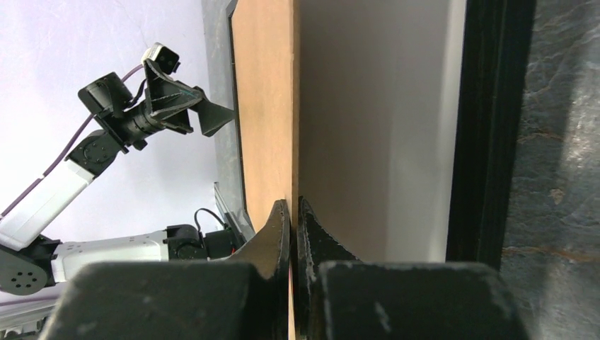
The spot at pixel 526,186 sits 0.113 metres from the camera.
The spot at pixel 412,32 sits 0.153 metres from the camera.
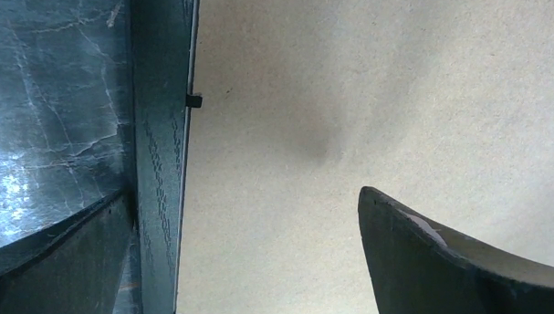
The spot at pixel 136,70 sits 0.107 metres from the camera.
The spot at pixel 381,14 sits 0.129 metres from the camera.
